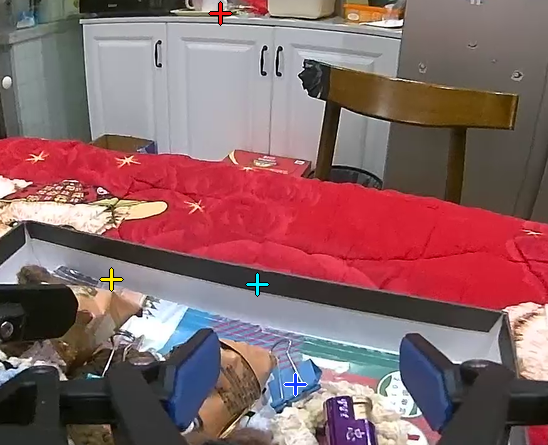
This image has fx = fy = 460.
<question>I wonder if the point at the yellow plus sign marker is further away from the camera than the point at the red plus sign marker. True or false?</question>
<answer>False</answer>
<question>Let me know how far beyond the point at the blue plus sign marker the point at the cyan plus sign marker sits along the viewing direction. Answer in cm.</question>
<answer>Approximately 5.9cm</answer>
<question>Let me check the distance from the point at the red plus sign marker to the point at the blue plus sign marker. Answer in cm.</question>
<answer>Approximately 167.5cm</answer>
